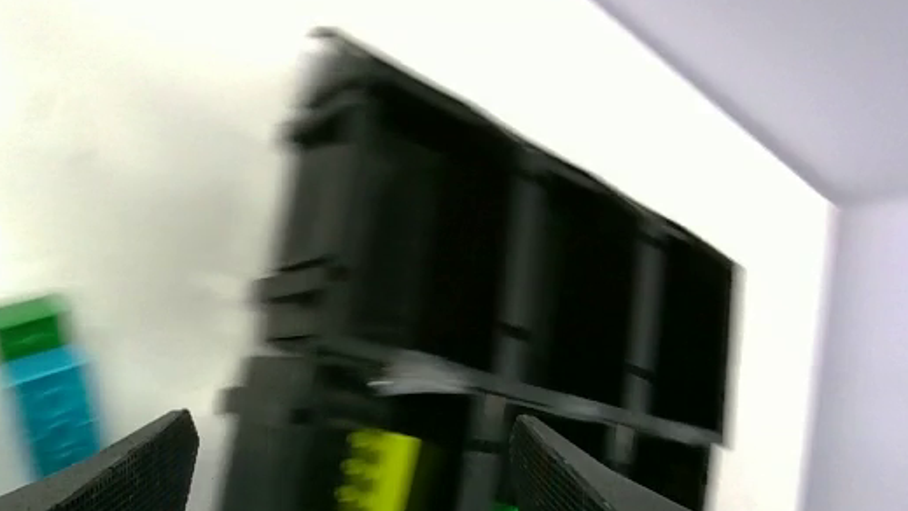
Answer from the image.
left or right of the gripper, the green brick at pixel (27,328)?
The green brick at pixel (27,328) lies to the gripper's left.
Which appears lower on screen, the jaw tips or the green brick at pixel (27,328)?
In the picture, the jaw tips appear lower than the green brick at pixel (27,328).
